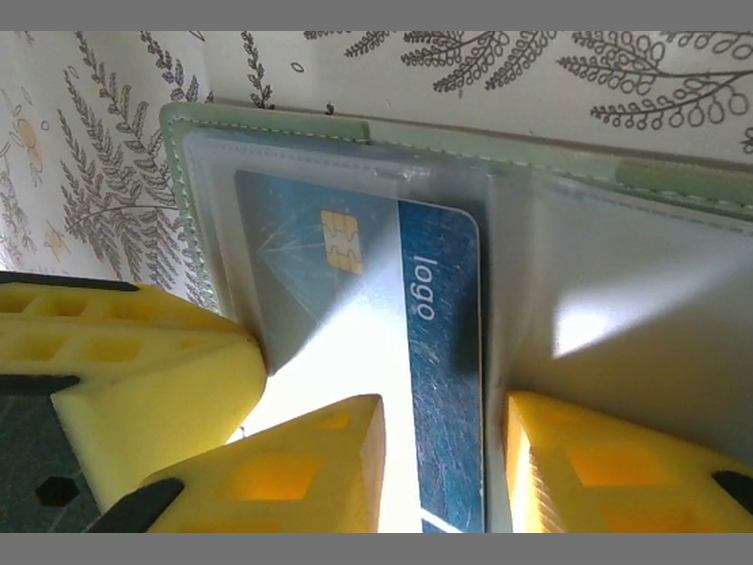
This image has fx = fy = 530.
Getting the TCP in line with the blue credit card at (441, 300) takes 0.001 meters to the left and 0.020 meters up.
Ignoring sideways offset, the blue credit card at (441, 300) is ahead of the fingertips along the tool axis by 0.007 meters.
